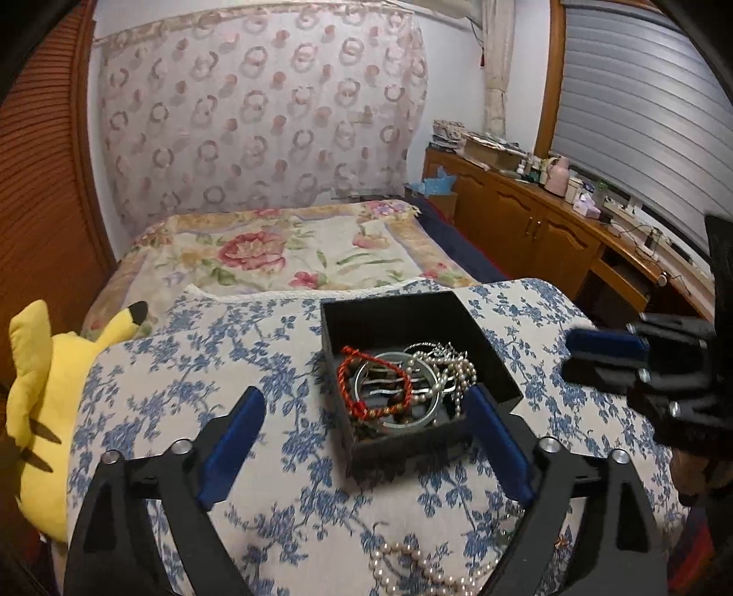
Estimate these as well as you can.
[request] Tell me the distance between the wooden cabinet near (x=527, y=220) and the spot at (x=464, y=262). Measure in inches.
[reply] ~26.1 inches
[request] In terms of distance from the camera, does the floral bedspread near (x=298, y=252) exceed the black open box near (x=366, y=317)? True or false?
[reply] true
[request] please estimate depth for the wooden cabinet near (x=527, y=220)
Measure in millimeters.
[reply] ~1300 millimeters
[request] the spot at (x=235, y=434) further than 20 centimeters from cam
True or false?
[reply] false
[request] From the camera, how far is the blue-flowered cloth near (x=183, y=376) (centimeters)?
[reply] ~22.6 centimeters
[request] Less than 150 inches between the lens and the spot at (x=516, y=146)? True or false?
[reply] true
